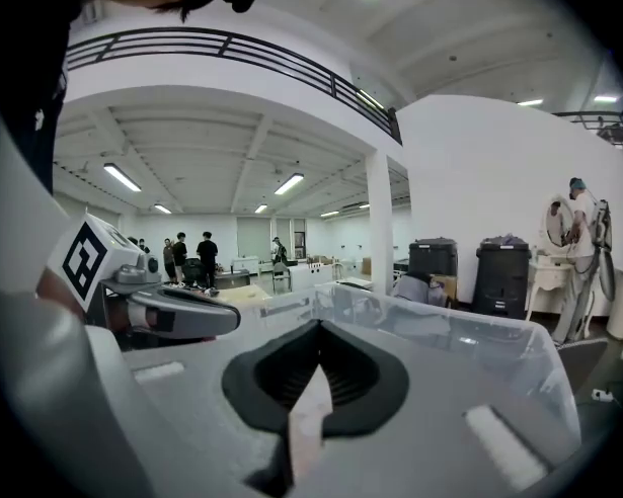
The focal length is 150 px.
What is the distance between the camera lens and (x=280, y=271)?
4.535m

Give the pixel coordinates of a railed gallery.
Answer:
(245, 48)

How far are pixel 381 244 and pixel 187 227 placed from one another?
5.784 meters

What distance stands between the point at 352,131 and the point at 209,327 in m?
2.138

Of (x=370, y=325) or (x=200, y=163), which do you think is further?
(x=200, y=163)

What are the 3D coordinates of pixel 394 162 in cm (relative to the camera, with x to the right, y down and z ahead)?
(136.2, -143.3, 211.3)

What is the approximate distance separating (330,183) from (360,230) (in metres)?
3.060

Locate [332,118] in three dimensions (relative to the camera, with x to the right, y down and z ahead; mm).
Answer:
(221, -1447, 1373)

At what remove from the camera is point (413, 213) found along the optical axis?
227.7 cm

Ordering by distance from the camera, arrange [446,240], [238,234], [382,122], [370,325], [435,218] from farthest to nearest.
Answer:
[238,234], [382,122], [435,218], [446,240], [370,325]

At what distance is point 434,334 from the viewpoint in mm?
270

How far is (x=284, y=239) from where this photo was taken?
5401 mm

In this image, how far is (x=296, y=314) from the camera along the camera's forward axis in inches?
19.09

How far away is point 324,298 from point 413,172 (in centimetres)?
283.1

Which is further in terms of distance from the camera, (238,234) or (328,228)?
(328,228)

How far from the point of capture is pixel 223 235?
16.479ft

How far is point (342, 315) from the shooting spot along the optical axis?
1.704 ft

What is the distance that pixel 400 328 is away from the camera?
0.344 meters
